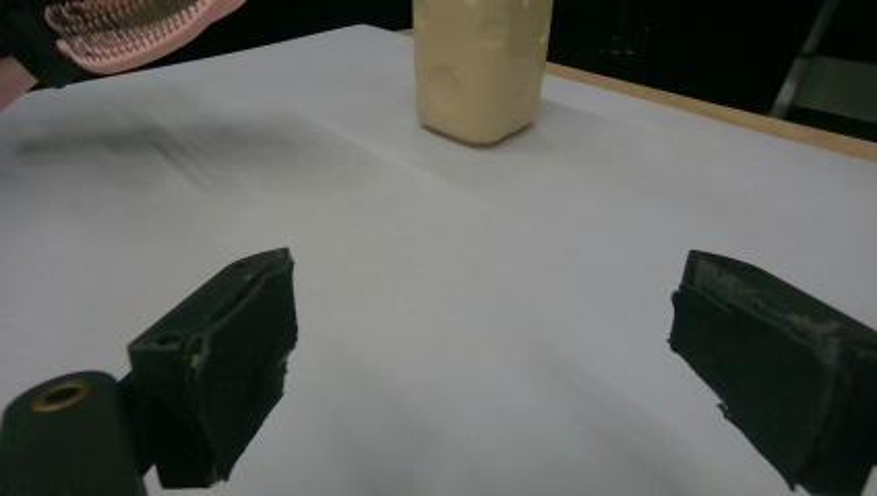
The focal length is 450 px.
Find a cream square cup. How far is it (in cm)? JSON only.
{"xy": [480, 67], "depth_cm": 30.1}
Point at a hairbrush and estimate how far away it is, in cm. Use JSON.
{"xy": [135, 32], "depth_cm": 25.6}
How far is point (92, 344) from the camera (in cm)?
20.0
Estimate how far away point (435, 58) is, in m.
0.321
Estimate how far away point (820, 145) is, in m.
0.358
